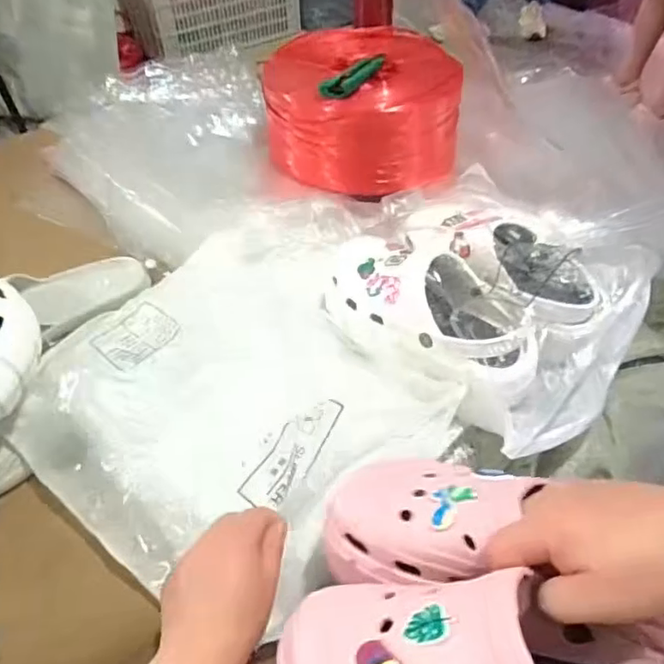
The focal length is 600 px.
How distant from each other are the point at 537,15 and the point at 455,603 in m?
2.443

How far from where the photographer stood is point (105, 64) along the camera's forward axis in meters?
1.899

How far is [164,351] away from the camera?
60.2 centimetres

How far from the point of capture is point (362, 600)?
357 mm

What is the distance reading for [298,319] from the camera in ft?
2.088

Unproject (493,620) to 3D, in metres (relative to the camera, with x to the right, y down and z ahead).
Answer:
(0.084, 0.151, 0.313)

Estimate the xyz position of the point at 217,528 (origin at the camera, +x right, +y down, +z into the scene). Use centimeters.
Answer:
(-8.3, 14.2, 43.5)

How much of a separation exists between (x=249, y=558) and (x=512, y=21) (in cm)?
240.2

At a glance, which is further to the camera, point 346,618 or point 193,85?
point 193,85

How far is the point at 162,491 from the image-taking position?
536 mm

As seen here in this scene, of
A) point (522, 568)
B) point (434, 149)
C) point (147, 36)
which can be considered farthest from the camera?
point (147, 36)

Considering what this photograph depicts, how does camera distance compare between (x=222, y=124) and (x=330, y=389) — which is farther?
(x=222, y=124)

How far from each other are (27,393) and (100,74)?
5.427ft

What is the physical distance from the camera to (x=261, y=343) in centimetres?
61.8

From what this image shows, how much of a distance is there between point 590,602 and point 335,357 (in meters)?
0.348

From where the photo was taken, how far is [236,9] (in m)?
2.126

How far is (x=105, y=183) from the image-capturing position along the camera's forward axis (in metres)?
0.797

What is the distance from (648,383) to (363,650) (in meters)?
0.432

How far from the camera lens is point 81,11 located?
5.948 feet

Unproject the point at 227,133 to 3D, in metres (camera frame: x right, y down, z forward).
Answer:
(-0.156, -0.297, 0.897)

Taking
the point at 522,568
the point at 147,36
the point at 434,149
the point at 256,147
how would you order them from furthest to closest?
the point at 147,36 > the point at 256,147 > the point at 434,149 > the point at 522,568

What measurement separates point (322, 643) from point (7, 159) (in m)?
0.908

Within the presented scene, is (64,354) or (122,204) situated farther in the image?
(122,204)
